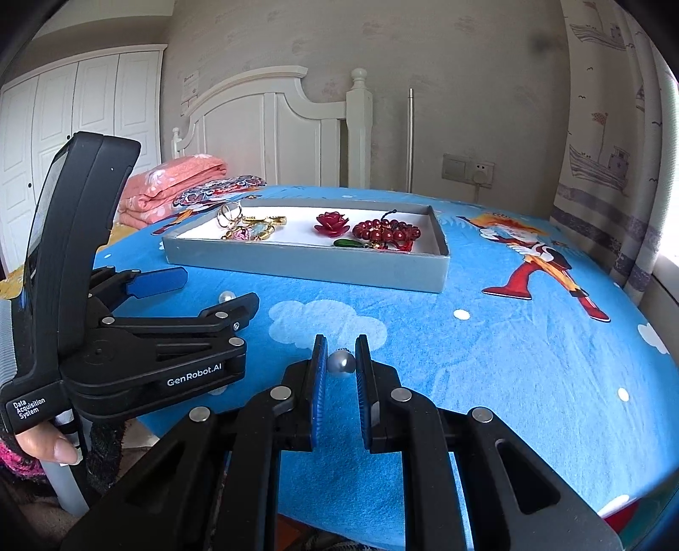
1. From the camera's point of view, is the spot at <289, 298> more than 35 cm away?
no
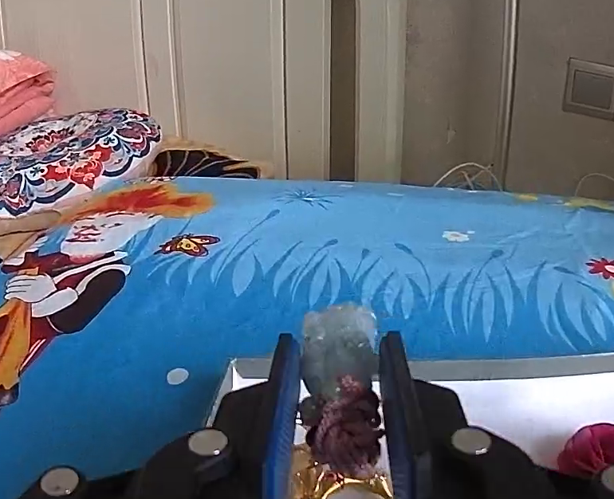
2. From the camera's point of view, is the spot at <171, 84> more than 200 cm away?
no
